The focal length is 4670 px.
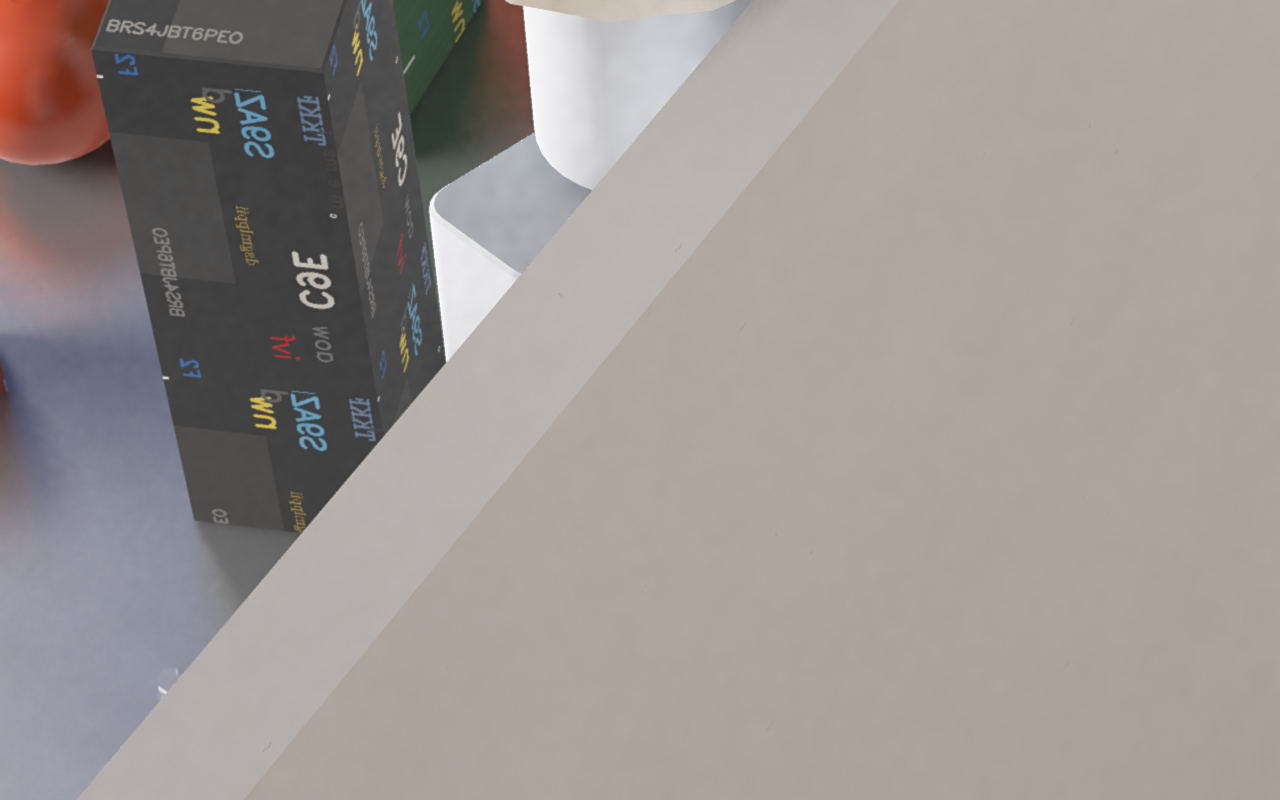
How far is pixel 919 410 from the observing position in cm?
81.0

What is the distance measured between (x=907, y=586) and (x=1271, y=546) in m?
0.220

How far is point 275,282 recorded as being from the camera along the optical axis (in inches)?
52.54

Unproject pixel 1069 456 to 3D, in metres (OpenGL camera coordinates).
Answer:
(0.082, -0.011, -0.891)

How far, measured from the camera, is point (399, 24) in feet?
4.936

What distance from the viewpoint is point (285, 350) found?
1.358 metres

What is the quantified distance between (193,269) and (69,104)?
0.570ft

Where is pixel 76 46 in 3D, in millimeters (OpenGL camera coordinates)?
(-180, 113, -1490)

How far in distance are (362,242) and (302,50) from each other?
0.080 metres

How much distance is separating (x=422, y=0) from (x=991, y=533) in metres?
0.680

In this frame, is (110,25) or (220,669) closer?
(220,669)

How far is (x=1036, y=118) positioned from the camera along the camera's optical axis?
2.633 ft

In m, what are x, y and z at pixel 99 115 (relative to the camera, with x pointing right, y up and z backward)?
(-0.174, 0.092, -1.501)

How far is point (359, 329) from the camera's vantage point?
1.344 metres

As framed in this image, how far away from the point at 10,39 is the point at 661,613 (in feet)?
2.575

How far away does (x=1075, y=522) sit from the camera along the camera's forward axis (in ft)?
2.988

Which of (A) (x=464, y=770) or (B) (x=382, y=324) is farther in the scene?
(B) (x=382, y=324)

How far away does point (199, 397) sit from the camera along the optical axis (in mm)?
1383

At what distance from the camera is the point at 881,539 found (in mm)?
819

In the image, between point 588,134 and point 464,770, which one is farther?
point 588,134

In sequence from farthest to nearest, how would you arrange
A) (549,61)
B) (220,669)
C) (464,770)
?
(549,61) > (464,770) > (220,669)

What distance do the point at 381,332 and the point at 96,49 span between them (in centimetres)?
13.9

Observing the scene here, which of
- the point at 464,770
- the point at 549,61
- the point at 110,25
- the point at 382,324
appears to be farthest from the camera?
the point at 382,324
